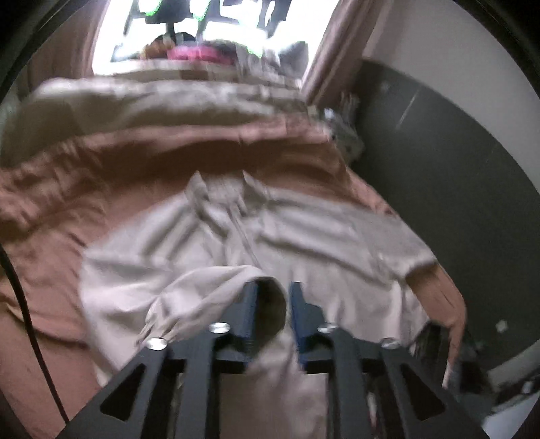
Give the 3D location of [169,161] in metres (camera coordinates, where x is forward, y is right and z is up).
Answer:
(0.458, -0.260, 0.181)

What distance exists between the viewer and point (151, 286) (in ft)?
0.92

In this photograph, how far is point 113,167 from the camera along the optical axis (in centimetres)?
38.7

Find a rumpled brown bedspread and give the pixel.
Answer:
(61, 216)

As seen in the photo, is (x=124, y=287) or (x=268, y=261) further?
(x=268, y=261)

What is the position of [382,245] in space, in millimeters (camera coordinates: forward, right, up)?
(550, 322, -36)

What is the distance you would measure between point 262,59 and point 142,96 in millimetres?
1105

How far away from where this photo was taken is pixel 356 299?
1.292ft

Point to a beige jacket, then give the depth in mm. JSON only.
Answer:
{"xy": [304, 233], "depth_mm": 474}

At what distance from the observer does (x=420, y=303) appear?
42.2 centimetres

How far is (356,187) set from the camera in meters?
0.76

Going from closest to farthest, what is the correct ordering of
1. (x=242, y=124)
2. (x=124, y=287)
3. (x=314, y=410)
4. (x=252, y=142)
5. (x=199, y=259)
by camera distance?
(x=314, y=410), (x=124, y=287), (x=199, y=259), (x=252, y=142), (x=242, y=124)

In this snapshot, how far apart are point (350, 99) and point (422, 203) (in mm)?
986

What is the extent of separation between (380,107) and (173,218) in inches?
68.13

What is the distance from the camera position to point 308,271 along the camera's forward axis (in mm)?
405

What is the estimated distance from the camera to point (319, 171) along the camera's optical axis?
66.3cm

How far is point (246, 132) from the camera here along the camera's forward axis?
1.957 ft

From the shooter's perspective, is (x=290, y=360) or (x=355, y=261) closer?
(x=290, y=360)

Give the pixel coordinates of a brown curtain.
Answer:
[332,44]

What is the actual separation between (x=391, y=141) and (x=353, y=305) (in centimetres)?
149.8
